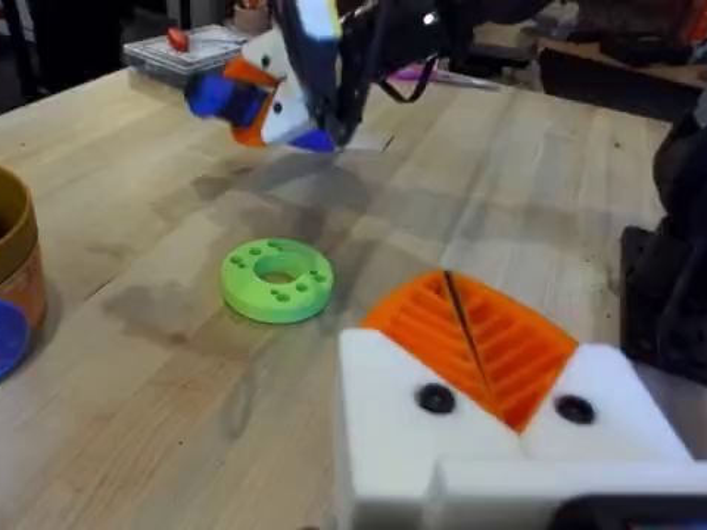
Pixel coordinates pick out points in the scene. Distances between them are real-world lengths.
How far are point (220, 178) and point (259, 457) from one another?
0.335m

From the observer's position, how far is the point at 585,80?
187.2 centimetres

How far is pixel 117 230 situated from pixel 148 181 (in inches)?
3.57

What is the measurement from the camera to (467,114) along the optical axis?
0.799 metres

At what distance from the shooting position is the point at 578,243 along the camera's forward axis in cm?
54.8

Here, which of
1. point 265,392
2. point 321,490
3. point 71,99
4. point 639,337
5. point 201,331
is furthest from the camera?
point 71,99

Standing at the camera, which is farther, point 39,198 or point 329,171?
point 329,171

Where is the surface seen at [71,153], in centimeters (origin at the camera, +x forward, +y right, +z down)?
(56.1, -30.5, -12.0)

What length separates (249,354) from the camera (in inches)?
14.64

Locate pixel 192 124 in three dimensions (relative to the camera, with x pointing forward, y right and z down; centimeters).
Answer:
(65.8, -20.1, -17.5)

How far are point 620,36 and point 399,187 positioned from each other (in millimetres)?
1706

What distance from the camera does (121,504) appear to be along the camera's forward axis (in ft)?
0.905

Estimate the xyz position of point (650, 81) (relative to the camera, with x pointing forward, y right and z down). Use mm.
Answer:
(1845, 972, -603)

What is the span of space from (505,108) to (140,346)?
67.2cm

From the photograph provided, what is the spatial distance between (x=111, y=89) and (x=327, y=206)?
1.286 feet

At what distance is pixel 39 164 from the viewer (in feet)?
1.761

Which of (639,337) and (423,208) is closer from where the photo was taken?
(639,337)

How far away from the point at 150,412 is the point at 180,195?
26.3cm

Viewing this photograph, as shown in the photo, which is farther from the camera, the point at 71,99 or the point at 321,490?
the point at 71,99

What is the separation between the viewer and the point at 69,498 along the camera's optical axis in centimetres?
27.4

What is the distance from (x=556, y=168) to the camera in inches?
26.96

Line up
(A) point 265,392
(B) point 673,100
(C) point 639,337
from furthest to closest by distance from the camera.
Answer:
(B) point 673,100 → (C) point 639,337 → (A) point 265,392

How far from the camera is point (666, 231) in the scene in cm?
43.6
